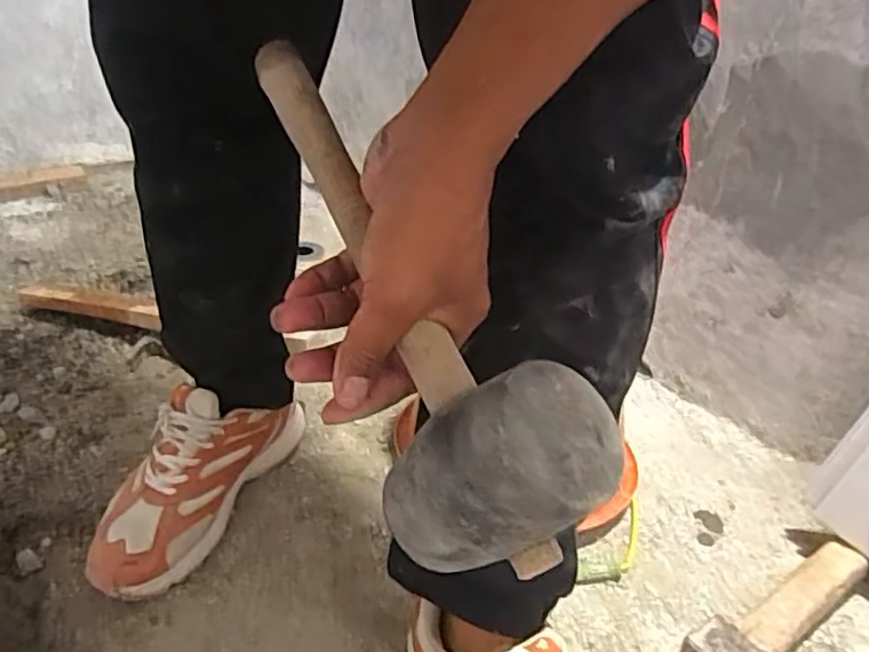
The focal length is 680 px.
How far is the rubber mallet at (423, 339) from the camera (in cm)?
34.2
